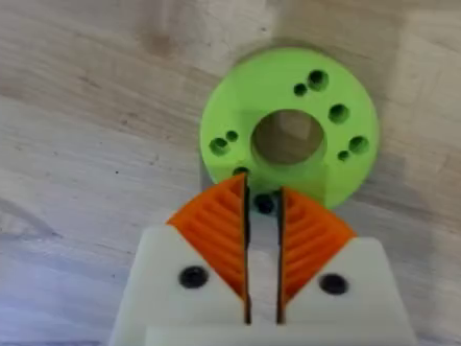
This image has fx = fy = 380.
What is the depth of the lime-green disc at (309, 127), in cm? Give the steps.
True span ≈ 8.7 cm
Edge pixels: (203, 112), (379, 137)
Span in the image = √((379 − 203)² + (137 − 112)²) = 178 px
Distance from the camera = focal length × true span ÷ span in the image = 380 × 8.7 ÷ 178 = 18.6 cm
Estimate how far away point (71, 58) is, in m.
0.196
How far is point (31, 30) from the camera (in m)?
0.191
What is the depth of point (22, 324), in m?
0.275
